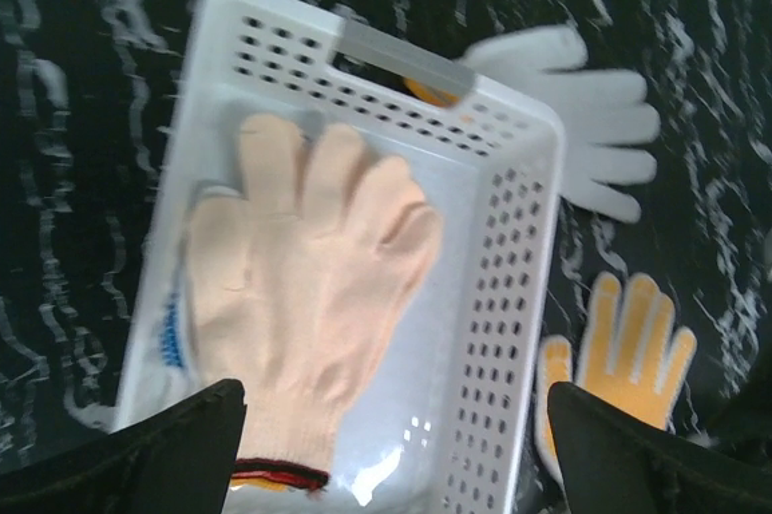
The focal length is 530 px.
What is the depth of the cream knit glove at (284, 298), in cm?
30.1
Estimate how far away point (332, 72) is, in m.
0.29
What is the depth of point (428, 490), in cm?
36.9
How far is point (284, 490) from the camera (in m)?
0.33
